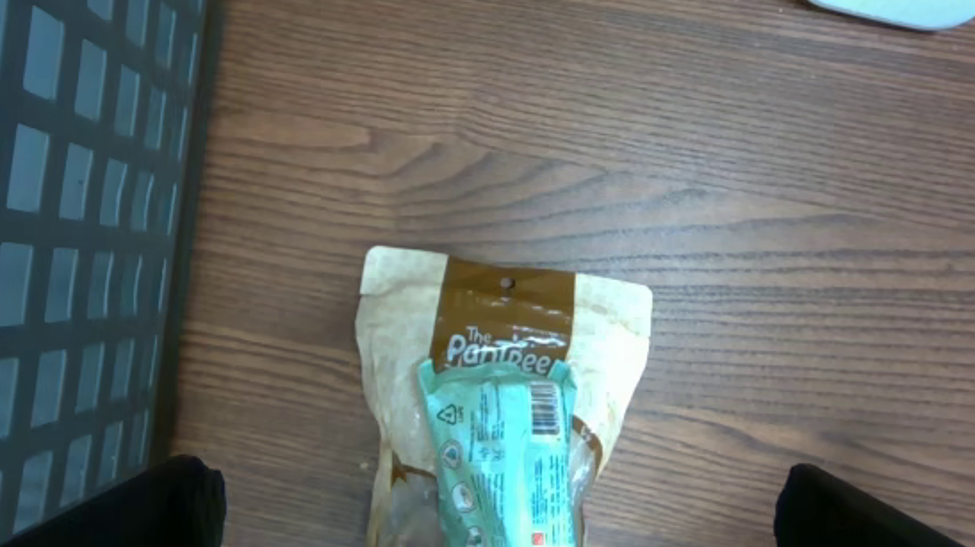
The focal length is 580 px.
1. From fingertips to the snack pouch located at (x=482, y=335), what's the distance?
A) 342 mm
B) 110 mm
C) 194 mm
C
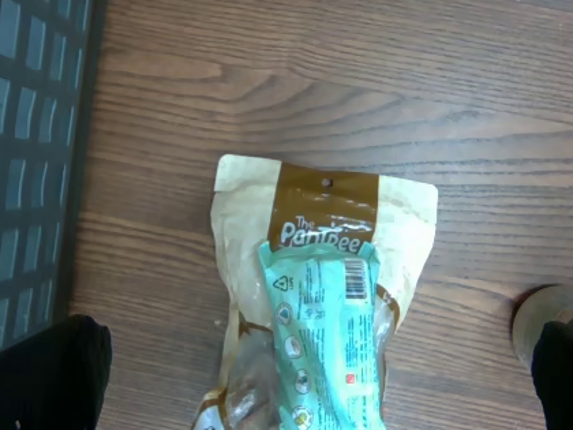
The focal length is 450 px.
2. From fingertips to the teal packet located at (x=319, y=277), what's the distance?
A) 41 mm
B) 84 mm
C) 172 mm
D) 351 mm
C
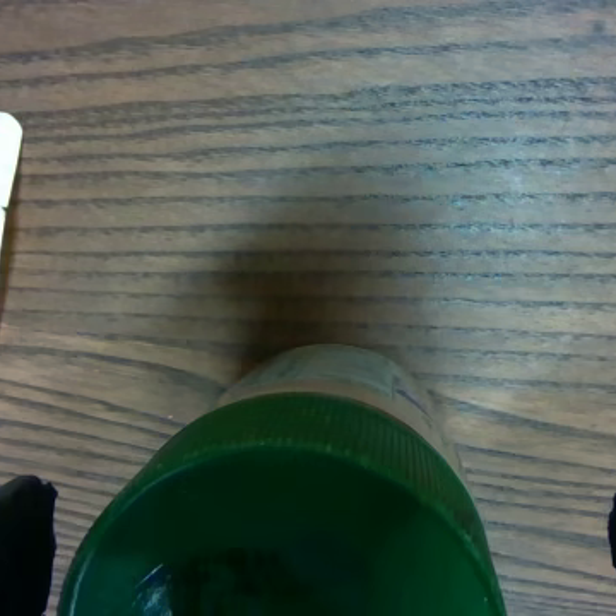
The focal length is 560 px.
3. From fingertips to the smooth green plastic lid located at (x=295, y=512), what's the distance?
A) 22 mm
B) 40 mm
A
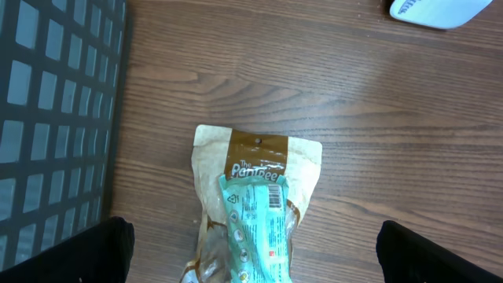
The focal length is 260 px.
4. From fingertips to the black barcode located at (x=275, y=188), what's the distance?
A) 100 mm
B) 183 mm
B
